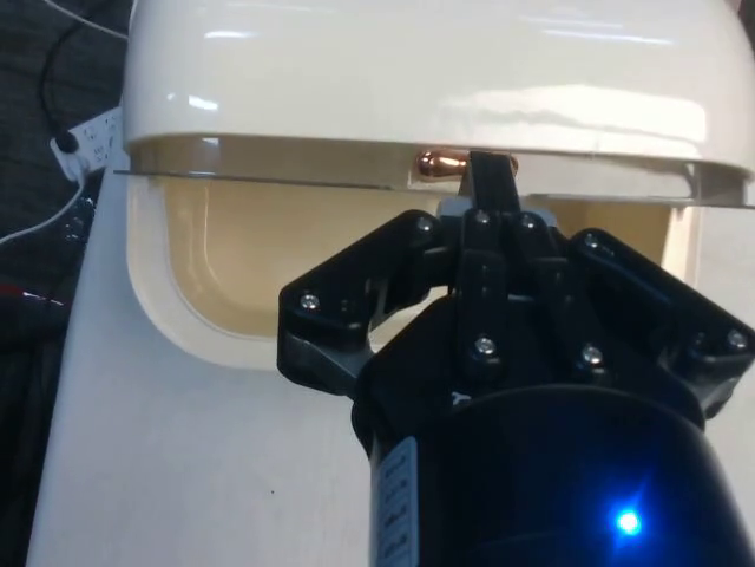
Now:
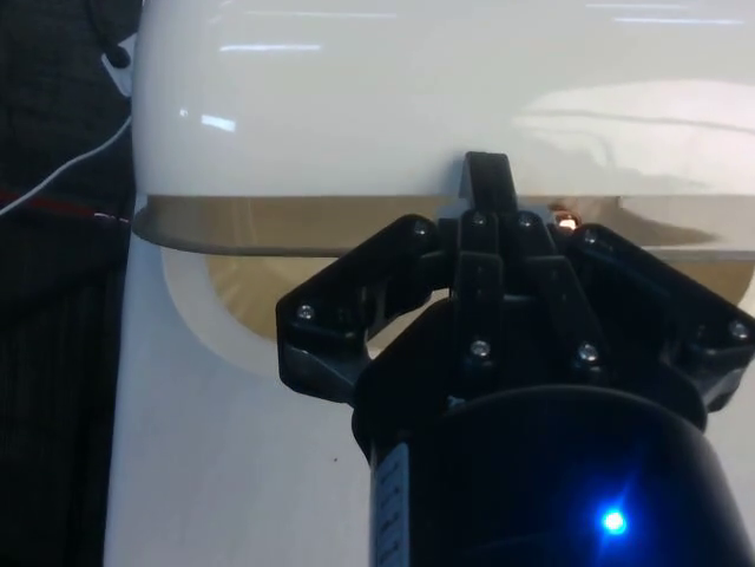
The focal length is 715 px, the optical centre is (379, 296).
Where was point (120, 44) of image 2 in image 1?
[71, 130]
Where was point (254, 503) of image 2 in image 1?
[186, 538]
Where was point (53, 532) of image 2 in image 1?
out of view
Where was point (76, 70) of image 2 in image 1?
[22, 153]
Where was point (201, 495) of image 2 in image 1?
[131, 529]
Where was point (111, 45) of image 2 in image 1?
[61, 131]
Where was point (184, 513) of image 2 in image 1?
[112, 549]
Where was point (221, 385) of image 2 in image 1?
[162, 411]
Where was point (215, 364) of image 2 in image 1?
[158, 389]
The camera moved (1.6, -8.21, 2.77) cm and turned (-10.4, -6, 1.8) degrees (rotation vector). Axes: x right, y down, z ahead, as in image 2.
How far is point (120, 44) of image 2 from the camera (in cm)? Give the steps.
In image 1: (71, 130)
Lens distortion: small
Corrected for the turn = (71, 130) rotated by (10.4, 6, -1.8) degrees = (134, 4)
Shift in y = 4 - 44 = -40 px
Pixels from centre = 4 - 296 = -292 px
Depth = (focal length · move down - pixels from centre · move ahead) / shift = (715 · (-8.21) - (-292) · 2.77) / (-40) = (-5870.15 - (-808.84)) / (-40) = -5061.31 / (-40) = 126.5 cm
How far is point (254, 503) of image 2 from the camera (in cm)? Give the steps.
In image 1: (186, 538)
Lens distortion: small
Corrected for the turn = (186, 538) rotated by (10.4, 6, -1.8) degrees = (276, 401)
Shift in y = 401 - 503 = -102 px
Pixels from centre = 401 - 296 = 105 px
Depth = (focal length · move down - pixels from centre · move ahead) / shift = (715 · (-8.21) - 105 · 2.77) / (-102) = (-5870.15 - 290.85) / (-102) = -6161 / (-102) = 60.4 cm
